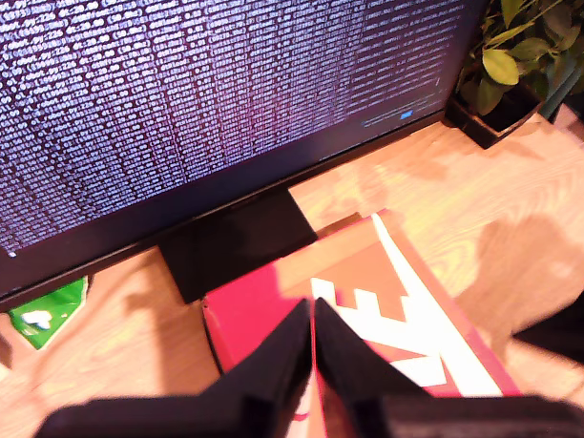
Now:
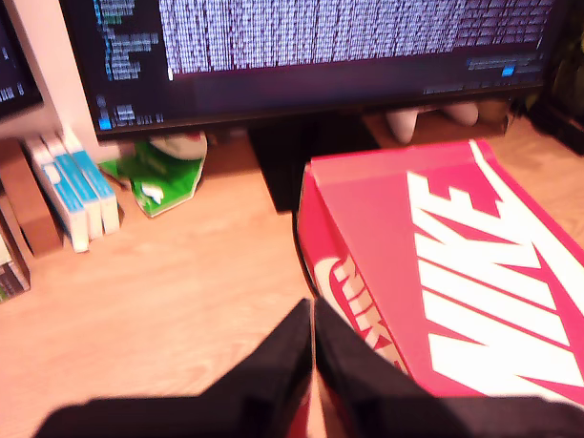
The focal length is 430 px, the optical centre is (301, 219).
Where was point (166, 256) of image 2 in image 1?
[73, 395]
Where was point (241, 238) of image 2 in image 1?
[151, 347]
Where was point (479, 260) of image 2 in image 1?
hidden
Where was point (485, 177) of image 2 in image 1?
[391, 265]
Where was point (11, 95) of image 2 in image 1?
out of view
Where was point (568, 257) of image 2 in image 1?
[471, 360]
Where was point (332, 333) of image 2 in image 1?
on the gripper
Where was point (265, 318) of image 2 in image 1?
out of view
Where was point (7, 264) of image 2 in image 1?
out of view
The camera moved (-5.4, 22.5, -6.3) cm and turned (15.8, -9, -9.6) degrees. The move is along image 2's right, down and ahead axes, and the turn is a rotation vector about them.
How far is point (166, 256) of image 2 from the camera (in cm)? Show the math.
In image 1: (73, 395)
Lens distortion: small
Without the rotation = (73, 395) rotated by (-15.8, 9, 9.6) degrees = (90, 492)
Disparity in y = 492 - 256 = 236 px
Pixels from centre = 492 - 219 = 273 px
Depth = (focal length * move down - pixels from centre * move ahead) / disparity = (430 * 22.5 - 273 * (-6.3)) / 236 = (9675 - (-1719.9)) / 236 = 11394.9 / 236 = 48.3 cm
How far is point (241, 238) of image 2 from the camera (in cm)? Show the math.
In image 1: (151, 347)
Lens distortion: small
Without the rotation = (151, 347) rotated by (-15.8, 9, 9.6) degrees = (180, 456)
Disparity in y = 456 - 238 = 218 px
Pixels from centre = 456 - 219 = 237 px
Depth = (focal length * move down - pixels from centre * move ahead) / disparity = (430 * 22.5 - 237 * (-6.3)) / 218 = (9675 - (-1493.1)) / 218 = 11168.1 / 218 = 51.2 cm
